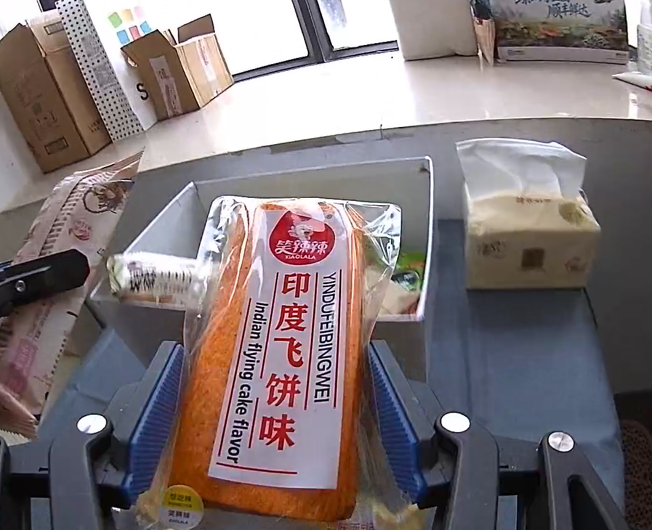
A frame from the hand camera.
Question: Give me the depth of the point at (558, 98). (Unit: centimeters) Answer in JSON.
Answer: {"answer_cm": 39.6}

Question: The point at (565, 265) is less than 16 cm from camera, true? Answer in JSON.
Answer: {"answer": false}

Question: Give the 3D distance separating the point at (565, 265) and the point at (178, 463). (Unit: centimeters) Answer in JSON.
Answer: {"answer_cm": 35.9}

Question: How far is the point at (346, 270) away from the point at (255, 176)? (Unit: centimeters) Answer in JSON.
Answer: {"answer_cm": 31.0}

